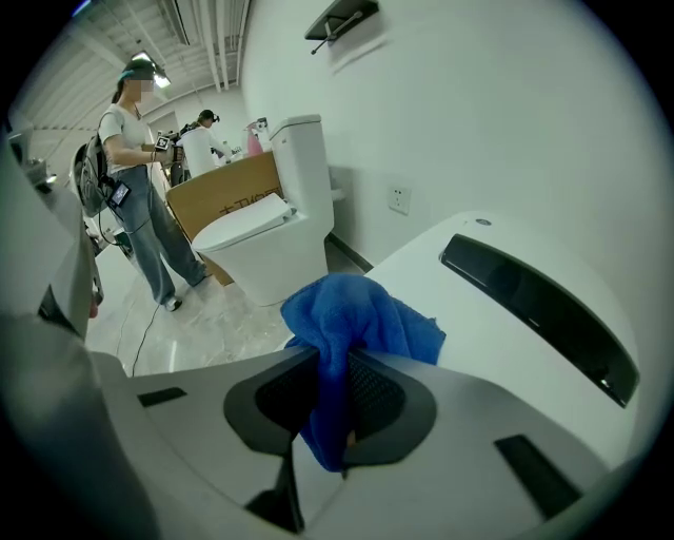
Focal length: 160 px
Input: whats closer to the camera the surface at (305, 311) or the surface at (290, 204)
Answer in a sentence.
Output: Of the surface at (305, 311) and the surface at (290, 204), the camera is closer to the surface at (305, 311).
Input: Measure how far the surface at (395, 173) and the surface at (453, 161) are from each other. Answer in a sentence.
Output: The estimated distance from the surface at (453, 161) to the surface at (395, 173) is 0.187 m.
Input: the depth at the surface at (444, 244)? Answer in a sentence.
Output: The distance from the camera to the surface at (444, 244) comes out to 0.167 m.
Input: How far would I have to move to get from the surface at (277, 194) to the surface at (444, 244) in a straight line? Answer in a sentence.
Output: The vector from the surface at (277, 194) to the surface at (444, 244) has a length of 0.871 m.
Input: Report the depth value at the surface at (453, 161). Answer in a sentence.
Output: From where the picture was taken, the surface at (453, 161) is about 0.268 m away.
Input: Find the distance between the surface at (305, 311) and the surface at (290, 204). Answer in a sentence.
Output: The 3D distance between the surface at (305, 311) and the surface at (290, 204) comes to 0.723 m.
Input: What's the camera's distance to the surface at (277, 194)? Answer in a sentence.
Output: The camera depth at the surface at (277, 194) is 0.797 m.
